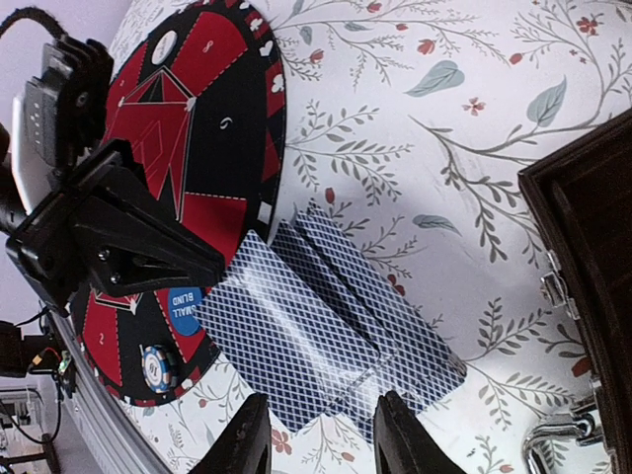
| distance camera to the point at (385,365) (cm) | 13.4 |
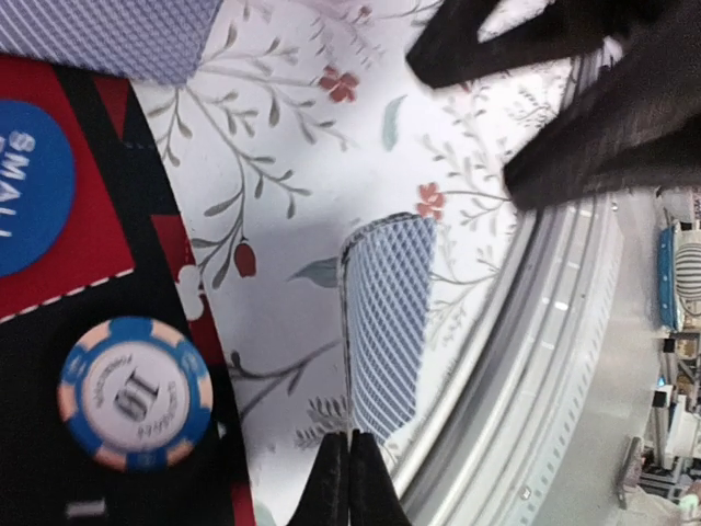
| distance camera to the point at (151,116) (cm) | 9.7 |
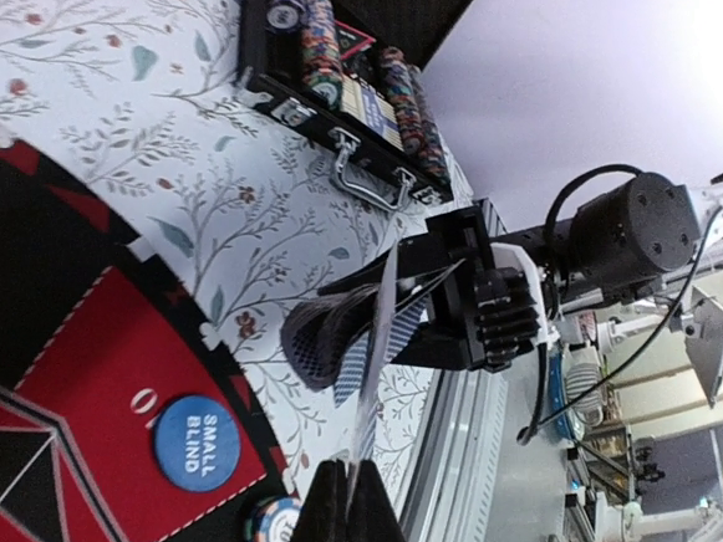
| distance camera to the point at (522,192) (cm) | 72.0 |
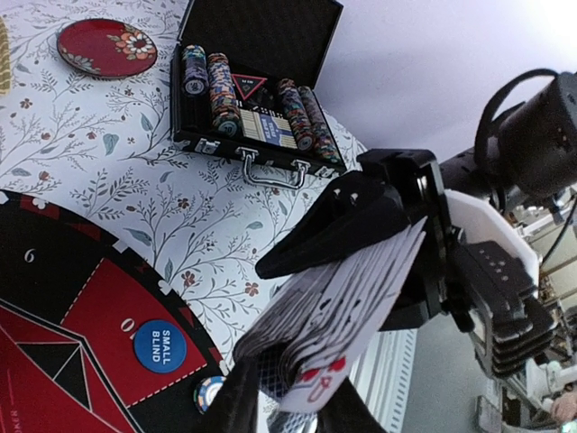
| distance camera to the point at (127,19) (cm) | 42.7 |
